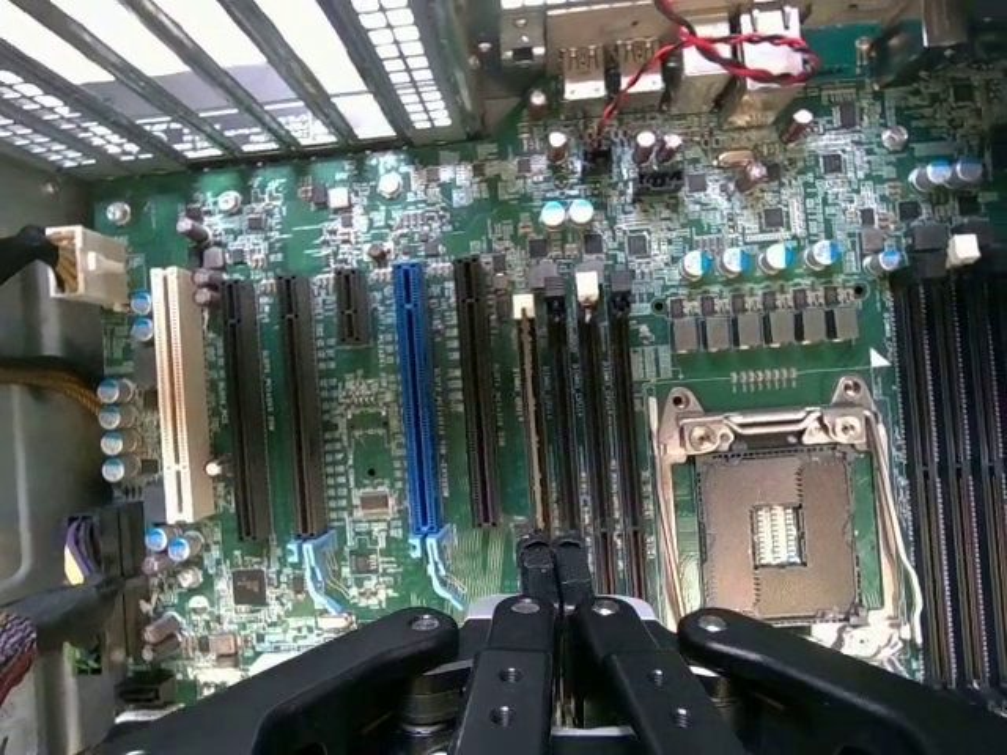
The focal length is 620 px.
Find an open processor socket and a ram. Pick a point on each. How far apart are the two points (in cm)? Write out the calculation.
Open processor socket: pixel (770, 527), depth ≈ 20.4 cm
Ram: pixel (534, 419), depth ≈ 20.7 cm
Offset in the image plane ≈ 8.6 cm
Depth offset = 20.7 - 20.4 = 0.3 cm
Straight-line distance = √(offset in the image plane² + depth offset²) = √(8.6² + 0.3²) = 8.6 cm
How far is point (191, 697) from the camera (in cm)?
21.9
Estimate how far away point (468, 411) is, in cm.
20.3
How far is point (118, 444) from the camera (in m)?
0.212
